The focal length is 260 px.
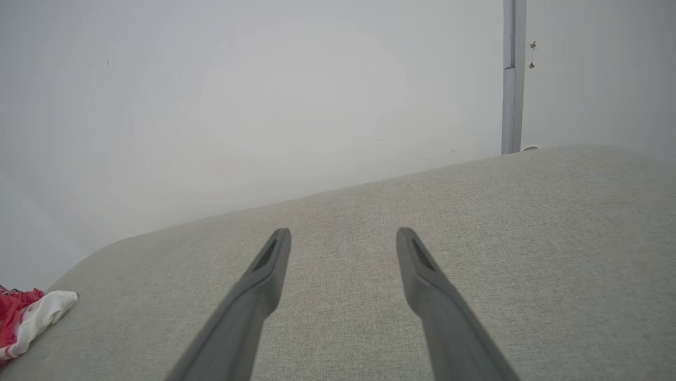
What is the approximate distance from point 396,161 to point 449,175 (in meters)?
0.222

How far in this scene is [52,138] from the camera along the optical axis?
24.84 inches

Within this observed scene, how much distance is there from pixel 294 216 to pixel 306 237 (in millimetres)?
75

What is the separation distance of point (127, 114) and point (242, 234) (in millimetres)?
445

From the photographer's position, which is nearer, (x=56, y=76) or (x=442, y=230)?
(x=442, y=230)

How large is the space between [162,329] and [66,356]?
15.7 cm

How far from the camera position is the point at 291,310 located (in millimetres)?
260

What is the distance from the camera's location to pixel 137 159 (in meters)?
0.648

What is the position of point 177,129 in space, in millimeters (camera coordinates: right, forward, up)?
(-367, 601, 139)

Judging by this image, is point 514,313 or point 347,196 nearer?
point 514,313

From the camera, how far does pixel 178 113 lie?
0.581 metres

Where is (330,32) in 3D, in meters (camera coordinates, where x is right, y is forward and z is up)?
(-0.010, 0.487, 0.296)

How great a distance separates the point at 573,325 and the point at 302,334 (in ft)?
0.700

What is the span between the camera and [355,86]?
0.533 meters

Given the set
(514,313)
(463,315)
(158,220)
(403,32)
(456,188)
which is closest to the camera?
(463,315)

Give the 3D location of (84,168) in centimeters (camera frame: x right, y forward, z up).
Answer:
(-66.5, 67.0, 5.8)

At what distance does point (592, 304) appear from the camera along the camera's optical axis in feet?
0.625

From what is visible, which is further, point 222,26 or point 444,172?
point 222,26

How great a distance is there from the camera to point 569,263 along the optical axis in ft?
0.731

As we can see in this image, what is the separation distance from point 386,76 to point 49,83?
2.473ft

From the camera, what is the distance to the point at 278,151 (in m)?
0.614

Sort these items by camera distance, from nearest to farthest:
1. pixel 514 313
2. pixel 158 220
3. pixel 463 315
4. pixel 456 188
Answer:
pixel 463 315 < pixel 514 313 < pixel 456 188 < pixel 158 220

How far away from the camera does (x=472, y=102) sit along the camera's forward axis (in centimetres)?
53.6
